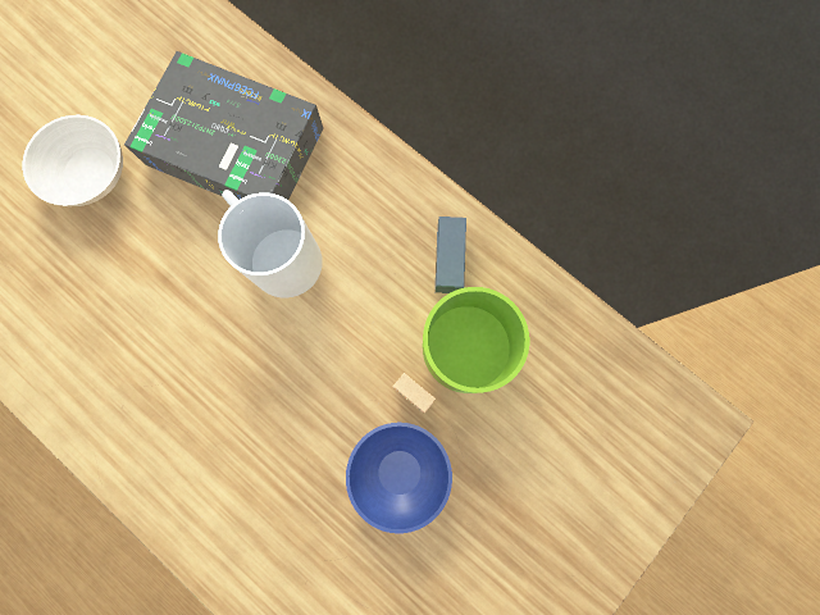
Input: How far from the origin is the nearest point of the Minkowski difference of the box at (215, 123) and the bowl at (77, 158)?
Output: 12 millimeters
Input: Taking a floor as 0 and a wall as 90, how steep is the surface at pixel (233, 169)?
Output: 0 deg
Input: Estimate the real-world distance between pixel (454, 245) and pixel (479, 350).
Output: 120 millimeters
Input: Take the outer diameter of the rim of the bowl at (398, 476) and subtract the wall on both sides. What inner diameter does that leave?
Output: 100 millimeters
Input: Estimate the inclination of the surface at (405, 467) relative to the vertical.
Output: 90 deg
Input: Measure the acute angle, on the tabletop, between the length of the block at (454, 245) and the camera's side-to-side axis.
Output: 87 deg
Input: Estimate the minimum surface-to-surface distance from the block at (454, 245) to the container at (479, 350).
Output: 11 millimeters
